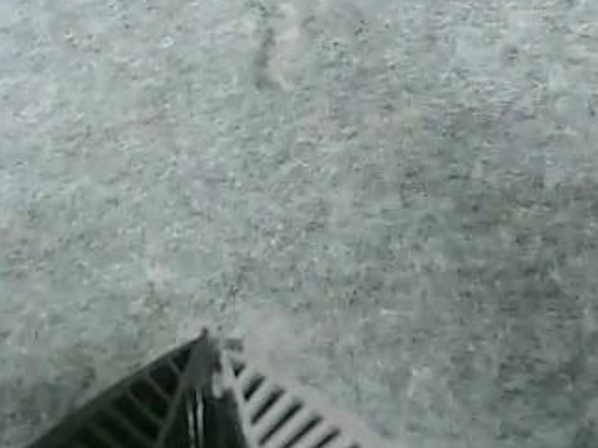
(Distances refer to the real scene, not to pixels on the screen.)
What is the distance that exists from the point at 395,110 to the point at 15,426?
0.469 feet

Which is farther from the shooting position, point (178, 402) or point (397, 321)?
point (397, 321)

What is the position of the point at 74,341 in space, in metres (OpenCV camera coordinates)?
(-0.060, 0.032, 0.222)

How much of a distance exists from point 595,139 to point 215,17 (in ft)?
0.45

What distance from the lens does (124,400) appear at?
0.376 feet

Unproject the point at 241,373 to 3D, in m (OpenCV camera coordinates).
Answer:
(-0.008, 0.022, 0.120)

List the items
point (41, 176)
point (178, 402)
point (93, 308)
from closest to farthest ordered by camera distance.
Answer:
point (178, 402) → point (93, 308) → point (41, 176)

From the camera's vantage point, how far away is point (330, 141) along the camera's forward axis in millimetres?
255

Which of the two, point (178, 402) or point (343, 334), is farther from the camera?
point (343, 334)

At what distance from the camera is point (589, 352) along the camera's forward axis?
202 mm

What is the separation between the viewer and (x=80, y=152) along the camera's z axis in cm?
26.7

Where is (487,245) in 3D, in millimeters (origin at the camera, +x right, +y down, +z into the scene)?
(50, 6, 224)

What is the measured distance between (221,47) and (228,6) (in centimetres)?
2.2

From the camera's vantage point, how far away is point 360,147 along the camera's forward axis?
25.2 cm

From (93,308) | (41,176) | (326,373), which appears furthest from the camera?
(41,176)

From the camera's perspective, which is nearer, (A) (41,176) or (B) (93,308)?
(B) (93,308)

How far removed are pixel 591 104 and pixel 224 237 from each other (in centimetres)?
11.4

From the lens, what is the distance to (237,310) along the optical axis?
0.22 meters

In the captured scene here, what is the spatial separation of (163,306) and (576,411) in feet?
0.35

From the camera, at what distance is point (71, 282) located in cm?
23.5

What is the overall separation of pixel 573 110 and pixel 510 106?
18 mm

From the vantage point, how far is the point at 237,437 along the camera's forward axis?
10.7cm

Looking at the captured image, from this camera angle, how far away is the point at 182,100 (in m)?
0.28
